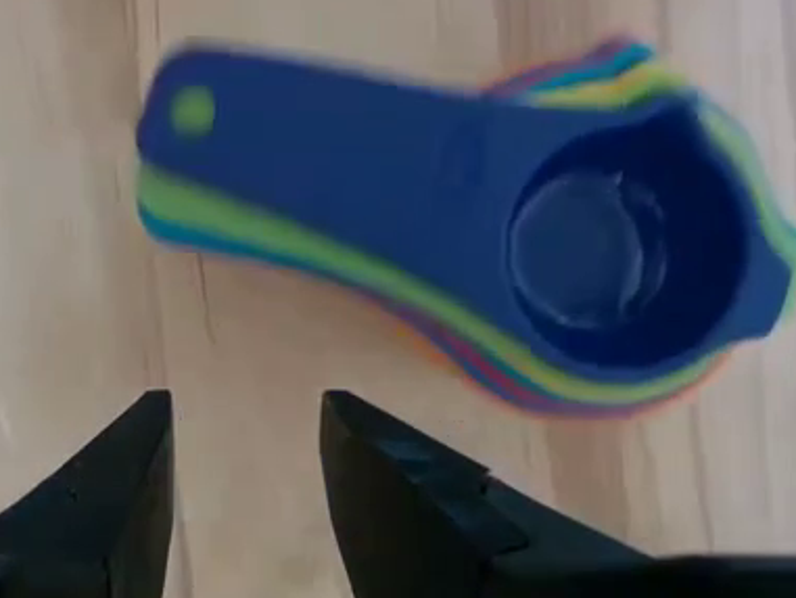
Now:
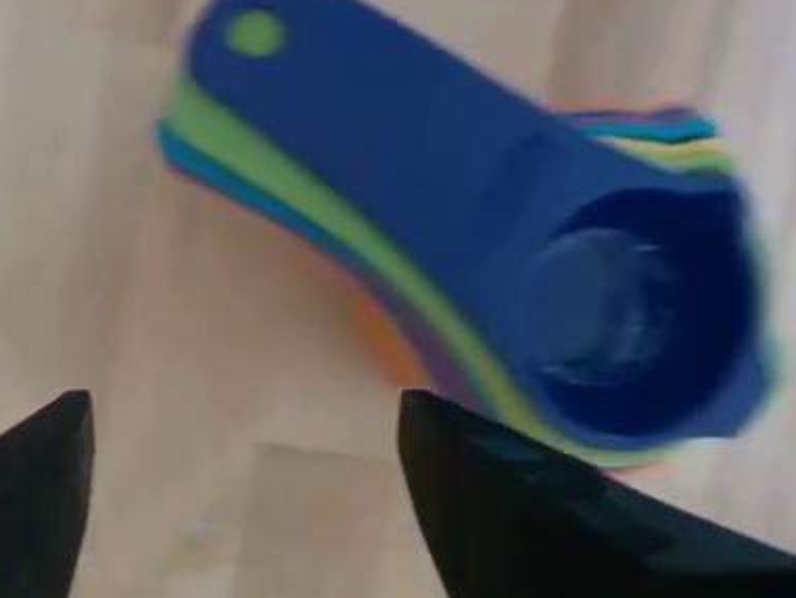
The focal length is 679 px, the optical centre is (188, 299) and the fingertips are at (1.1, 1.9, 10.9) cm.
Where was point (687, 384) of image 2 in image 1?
[705, 297]
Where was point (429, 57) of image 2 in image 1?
[349, 87]
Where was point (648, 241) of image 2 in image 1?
[619, 174]
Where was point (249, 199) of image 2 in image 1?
[231, 253]
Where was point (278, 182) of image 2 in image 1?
[250, 231]
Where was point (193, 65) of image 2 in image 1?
[147, 154]
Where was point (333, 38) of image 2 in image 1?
[259, 96]
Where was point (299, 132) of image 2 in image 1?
[254, 185]
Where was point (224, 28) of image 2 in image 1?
[164, 115]
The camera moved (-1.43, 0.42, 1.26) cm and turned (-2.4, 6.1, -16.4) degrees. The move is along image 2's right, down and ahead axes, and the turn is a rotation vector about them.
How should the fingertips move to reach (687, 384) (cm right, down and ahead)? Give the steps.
In image 1: (705, 297)
Lens distortion: small
Corrected for the turn = (705, 297) rotated by (2.4, -6.1, 16.4) degrees = (584, 396)
Parallax in x = 584 - 687 = -103 px
Pixels from centre = 584 - 188 = 396 px
Depth = (focal length * move right - pixels from centre * move ahead) / parallax = (679 * (-1.43) - 396 * 1.26) / (-103) = (-970.97 - 498.96) / (-103) = -1469.93 / (-103) = 14.3 cm
Right of the camera: about 10.7 cm
Down from the camera: about 1.8 cm
Offset = (right, down, depth) - fingertips = (10.7, 1.8, 14.3) - (1.1, 1.9, 10.9) = (9.6, -0.1, 3.4) cm
Between the fingers? no
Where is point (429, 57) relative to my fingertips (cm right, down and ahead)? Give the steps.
In image 1: (349, 87)
Lens distortion: small
Corrected for the turn = (349, 87) rotated by (2.4, -6.1, 16.4) degrees = (333, 105)
Parallax in x = 333 - 429 = -96 px
Pixels from centre = 333 - 188 = 145 px
Depth = (focal length * move right - pixels from centre * move ahead) / parallax = (679 * (-1.43) - 145 * 1.26) / (-96) = (-970.97 - 182.7) / (-96) = -1153.67 / (-96) = 12.0 cm
Right of the camera = (x - centre x) * depth / focal length = (429 - 188) * 12.0 / 679 = 4.3 cm
Down from the camera = (y - centre y) * depth / focal length = (57 - 299) * 12.0 / 679 = -4.3 cm
Offset = (right, down, depth) - fingertips = (4.3, -4.3, 12.0) - (1.1, 1.9, 10.9) = (3.2, -6.2, 1.1) cm
Between the fingers? no
